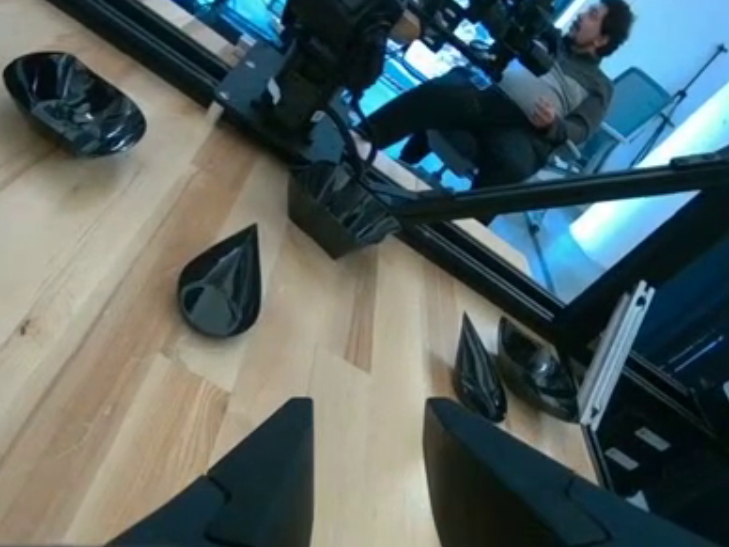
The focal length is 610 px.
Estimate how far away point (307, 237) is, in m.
0.49
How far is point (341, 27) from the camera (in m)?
0.47
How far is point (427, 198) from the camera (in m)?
0.57
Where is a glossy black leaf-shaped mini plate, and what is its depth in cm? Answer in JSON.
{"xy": [85, 113], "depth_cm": 38.1}
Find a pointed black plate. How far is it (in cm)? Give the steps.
Position in the image: (220, 288)
Edge pixels: (179, 281), (260, 281)
Size in pixels = 260 - 179 = 81 px
Real size ~ 4.9 cm
Distance = focal length * real size / size in pixels = 610 * 4.9 / 81 = 36.9 cm
